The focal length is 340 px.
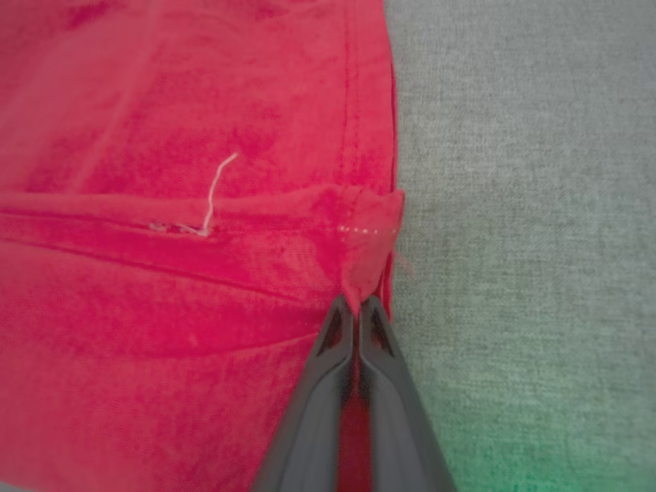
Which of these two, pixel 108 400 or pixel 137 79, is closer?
pixel 108 400

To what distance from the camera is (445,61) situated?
140mm

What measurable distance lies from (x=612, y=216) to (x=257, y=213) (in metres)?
0.11

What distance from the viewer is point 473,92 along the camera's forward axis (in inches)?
5.10

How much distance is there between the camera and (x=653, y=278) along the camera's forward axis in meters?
0.09

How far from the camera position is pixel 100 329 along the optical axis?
11.0 centimetres

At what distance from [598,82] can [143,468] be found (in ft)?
0.66

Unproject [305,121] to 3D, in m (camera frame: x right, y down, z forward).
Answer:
(-0.008, -0.046, 0.125)

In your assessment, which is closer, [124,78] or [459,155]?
[459,155]

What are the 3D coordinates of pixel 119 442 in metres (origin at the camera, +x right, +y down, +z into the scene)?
(-0.059, 0.056, 0.098)

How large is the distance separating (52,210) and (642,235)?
7.76 inches

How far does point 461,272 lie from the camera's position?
0.10 m

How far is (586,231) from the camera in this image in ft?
0.32

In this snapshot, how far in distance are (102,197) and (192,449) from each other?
0.291ft

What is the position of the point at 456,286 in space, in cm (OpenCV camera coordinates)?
(3.9, 1.2, 9.9)

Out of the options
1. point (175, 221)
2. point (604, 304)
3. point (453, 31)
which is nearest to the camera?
point (604, 304)

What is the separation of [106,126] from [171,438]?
4.66 inches

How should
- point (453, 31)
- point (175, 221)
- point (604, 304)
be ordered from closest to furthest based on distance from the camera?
point (604, 304) < point (175, 221) < point (453, 31)

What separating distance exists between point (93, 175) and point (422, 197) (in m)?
0.12

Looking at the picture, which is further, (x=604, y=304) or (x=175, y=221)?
(x=175, y=221)

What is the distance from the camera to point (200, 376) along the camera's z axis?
10.0 cm

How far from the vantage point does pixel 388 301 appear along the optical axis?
0.323 ft

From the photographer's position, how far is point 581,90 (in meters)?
0.12
